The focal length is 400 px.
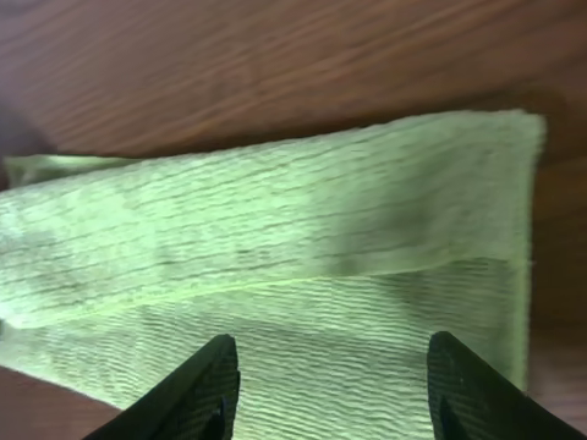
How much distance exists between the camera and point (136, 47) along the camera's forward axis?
22.9 cm

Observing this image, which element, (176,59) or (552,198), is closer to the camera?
(552,198)

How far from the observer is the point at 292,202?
153 mm

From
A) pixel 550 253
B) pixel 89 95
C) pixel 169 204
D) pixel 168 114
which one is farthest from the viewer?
pixel 89 95

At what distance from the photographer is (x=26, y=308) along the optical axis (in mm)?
219

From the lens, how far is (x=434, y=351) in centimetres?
8.9

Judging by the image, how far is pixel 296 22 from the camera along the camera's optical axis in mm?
179

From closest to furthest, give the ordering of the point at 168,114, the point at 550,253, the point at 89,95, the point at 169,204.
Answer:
the point at 550,253 < the point at 169,204 < the point at 168,114 < the point at 89,95

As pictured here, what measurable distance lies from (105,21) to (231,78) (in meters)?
0.11

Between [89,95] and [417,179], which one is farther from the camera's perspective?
[89,95]

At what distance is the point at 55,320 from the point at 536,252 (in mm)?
227

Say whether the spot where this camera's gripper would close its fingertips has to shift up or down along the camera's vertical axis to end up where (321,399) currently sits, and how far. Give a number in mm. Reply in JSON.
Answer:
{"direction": "down", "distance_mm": 33}

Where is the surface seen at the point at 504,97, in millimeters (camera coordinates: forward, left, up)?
(132, -74, 43)

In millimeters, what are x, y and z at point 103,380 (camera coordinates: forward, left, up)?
(198, 91, -77)

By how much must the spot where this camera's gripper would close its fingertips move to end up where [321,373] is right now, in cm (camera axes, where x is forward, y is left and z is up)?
(5.6, -0.3, -2.4)

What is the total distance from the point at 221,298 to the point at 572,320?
0.427 ft

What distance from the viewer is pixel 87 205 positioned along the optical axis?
20.6 centimetres

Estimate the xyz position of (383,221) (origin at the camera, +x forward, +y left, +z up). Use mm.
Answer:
(137, -32, -1)

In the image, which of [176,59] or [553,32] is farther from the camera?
[176,59]

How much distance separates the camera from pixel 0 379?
0.25 metres

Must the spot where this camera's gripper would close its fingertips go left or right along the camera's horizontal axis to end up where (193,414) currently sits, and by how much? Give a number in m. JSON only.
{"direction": "left", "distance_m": 0.025}

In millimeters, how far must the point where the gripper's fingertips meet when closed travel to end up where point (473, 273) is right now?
63

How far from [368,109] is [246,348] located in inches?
4.31

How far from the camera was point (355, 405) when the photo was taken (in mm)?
143

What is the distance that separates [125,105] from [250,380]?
163 millimetres

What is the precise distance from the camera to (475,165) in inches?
4.94

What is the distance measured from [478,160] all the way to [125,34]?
0.21 meters
